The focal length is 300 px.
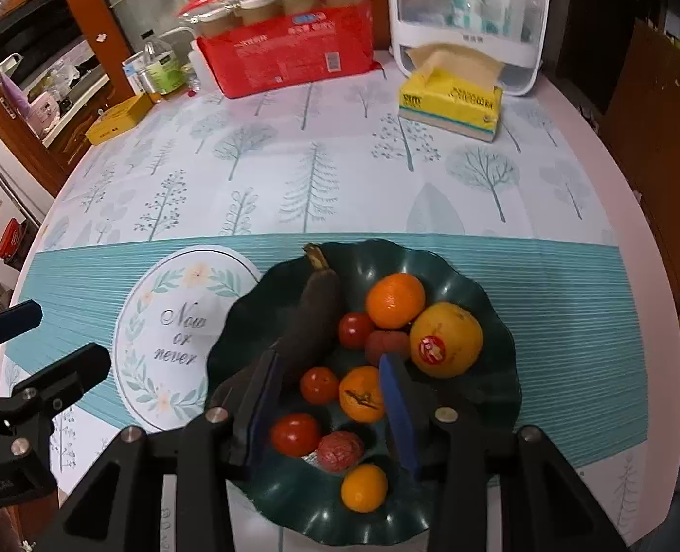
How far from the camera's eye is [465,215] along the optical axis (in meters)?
0.28

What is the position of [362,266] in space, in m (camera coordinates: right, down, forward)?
(0.018, -0.008, 0.242)

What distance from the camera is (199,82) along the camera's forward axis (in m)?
0.49

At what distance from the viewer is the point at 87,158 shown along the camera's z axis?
492mm

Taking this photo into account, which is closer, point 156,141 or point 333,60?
point 333,60

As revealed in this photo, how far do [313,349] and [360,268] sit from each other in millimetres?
77

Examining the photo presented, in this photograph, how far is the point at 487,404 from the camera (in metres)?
0.18

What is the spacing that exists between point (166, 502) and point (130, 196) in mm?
423

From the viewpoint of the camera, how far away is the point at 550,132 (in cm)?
33.3

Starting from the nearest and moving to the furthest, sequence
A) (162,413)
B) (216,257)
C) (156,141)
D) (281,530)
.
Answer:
(281,530)
(162,413)
(216,257)
(156,141)

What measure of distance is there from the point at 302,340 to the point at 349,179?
192 mm

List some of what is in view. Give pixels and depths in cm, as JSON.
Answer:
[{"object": "red sticker", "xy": [432, 350], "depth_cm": 17.6}, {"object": "tomato", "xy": [319, 384], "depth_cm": 19.1}, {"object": "mandarin", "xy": [362, 394], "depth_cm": 17.6}, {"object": "blackened banana", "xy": [314, 316], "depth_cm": 21.2}, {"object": "dark green wavy bowl", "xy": [490, 384], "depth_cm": 18.5}]

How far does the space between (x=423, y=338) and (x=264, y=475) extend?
0.493 feet

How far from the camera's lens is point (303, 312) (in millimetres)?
215

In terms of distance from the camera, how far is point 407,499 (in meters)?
0.16

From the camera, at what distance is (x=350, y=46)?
1.252ft

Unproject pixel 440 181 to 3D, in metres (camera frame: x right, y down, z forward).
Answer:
(0.111, -0.104, 0.302)

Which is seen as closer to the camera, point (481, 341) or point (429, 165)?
point (481, 341)
